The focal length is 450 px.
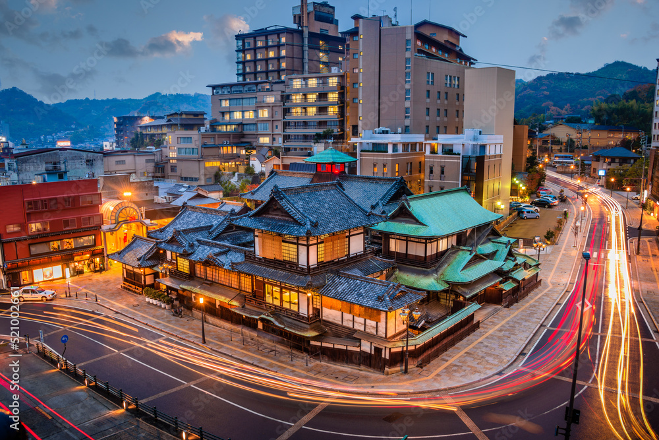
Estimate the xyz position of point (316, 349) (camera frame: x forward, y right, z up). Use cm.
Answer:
(3566, -103, -1038)

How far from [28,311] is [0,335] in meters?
7.23

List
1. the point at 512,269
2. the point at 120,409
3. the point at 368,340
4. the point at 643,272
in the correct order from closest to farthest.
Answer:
the point at 120,409
the point at 368,340
the point at 512,269
the point at 643,272

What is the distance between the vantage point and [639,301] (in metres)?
49.2

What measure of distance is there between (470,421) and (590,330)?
21388 mm

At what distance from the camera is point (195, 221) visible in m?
53.4

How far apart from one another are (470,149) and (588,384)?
51.9 m

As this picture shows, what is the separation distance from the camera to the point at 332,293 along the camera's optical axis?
3431cm

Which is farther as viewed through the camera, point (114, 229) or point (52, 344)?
point (114, 229)

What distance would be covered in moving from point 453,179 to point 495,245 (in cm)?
3088

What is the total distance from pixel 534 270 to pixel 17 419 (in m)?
49.8

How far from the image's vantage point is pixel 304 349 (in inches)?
1430

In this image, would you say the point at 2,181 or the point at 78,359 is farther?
the point at 2,181

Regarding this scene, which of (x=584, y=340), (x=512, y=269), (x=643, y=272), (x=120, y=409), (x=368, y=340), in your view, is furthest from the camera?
(x=643, y=272)

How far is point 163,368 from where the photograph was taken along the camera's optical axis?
115 feet

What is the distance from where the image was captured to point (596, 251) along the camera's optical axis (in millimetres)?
69562

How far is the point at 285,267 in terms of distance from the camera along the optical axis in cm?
3691

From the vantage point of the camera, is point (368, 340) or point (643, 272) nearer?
point (368, 340)

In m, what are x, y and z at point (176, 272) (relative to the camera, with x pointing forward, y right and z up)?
(47.47, -16.24, -5.54)

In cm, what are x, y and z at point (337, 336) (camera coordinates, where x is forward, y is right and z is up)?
(3509, 60, -918)

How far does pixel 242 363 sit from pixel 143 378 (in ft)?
23.7

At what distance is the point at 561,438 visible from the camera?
25.3 metres

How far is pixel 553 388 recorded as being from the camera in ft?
102
